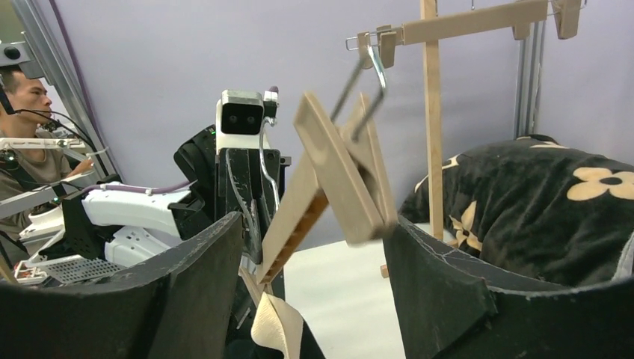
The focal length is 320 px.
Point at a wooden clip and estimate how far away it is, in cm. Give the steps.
Pixel: (564, 20)
Endpoints: (555, 19), (579, 19)
Size in pixels = 579 - 555 = 24 px
Physical size: about 3.0 cm
Distance from the camera = focal length * physical size / size in pixels = 320 * 3.0 / 24 = 40.0 cm
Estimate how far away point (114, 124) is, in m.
0.719
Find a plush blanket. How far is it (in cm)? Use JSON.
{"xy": [537, 196], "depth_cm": 53.4}
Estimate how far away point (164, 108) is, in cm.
71.9
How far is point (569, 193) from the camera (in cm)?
50.3
